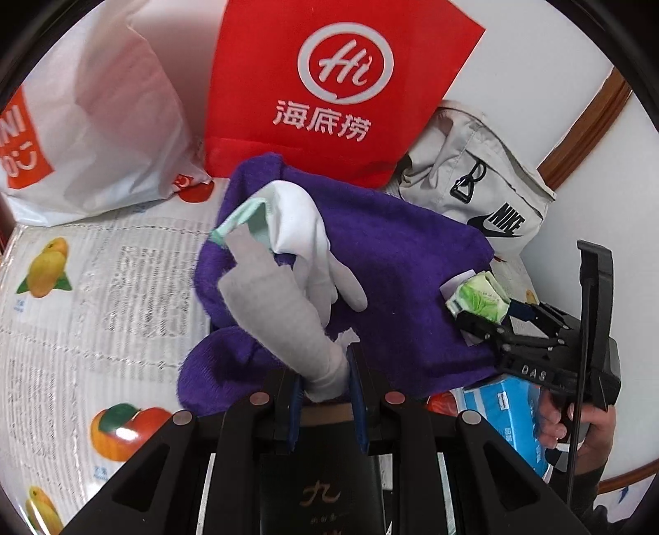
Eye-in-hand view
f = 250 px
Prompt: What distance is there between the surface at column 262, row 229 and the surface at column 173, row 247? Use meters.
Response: about 0.093 m

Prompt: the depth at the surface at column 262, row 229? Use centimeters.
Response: about 16.9 cm

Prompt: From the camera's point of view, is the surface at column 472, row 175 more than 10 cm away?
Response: yes

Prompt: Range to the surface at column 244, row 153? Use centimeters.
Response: about 22.6 cm

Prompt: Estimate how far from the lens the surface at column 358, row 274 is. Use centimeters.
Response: about 24.1 cm

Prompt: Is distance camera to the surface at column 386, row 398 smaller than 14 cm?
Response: yes

